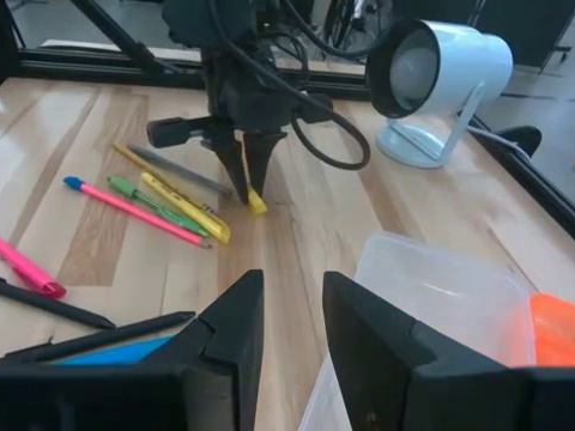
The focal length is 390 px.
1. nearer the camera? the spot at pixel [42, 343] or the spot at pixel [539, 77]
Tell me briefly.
The spot at pixel [42, 343].
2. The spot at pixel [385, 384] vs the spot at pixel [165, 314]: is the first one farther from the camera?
no
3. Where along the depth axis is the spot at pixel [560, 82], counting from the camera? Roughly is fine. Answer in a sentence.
That's 4033 millimetres.
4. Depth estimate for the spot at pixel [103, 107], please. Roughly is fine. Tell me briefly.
536 millimetres.
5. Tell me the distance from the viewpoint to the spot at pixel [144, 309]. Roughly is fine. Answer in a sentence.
I'd say 301 millimetres.
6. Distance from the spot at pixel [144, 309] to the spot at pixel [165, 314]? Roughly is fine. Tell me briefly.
Somewhere around 18 millimetres.
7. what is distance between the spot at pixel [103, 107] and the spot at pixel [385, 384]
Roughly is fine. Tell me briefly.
575 millimetres or so.
